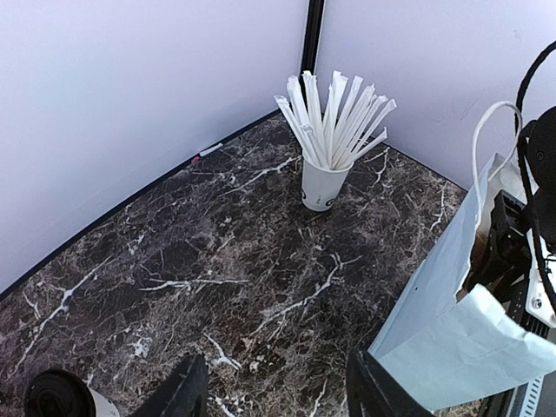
how far in front of the tool tip is the black lid seen at x=56, y=394, along the approach
Report lengths in m. Just the number.
=> 0.046
How do I reposition the tool tip sideways and up or down so it's aimed at the black lid seen at x=56, y=394 (m)?
=> left 0.213, then down 0.161
